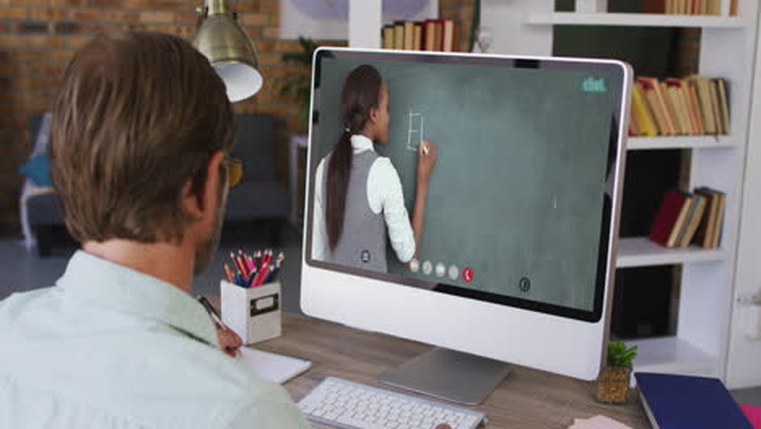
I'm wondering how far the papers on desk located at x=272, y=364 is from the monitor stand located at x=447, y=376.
0.27 m.
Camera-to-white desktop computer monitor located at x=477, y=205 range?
1.93 m.
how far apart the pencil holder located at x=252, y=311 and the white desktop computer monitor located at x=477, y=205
0.44 m.
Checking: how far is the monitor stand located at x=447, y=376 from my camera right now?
2.00 m.
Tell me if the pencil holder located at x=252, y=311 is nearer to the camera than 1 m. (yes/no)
No.
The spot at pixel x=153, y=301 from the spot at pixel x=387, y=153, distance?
0.64 m.
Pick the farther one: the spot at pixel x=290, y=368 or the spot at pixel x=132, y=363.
The spot at pixel x=290, y=368.
